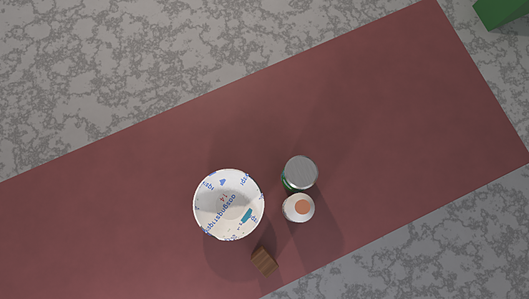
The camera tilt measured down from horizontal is 79°.
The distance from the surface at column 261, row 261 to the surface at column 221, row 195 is 20 cm.
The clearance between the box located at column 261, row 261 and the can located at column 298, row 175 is 14 cm.
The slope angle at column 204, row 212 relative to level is 51°.
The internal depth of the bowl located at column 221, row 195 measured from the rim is 6 cm.
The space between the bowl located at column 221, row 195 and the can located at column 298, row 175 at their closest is 6 cm.
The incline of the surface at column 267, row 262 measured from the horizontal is 0°.
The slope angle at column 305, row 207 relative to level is 0°.
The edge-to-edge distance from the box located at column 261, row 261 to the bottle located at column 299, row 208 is 8 cm.
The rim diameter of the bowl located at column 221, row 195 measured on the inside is 15 cm.
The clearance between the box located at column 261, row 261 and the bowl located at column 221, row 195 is 4 cm.
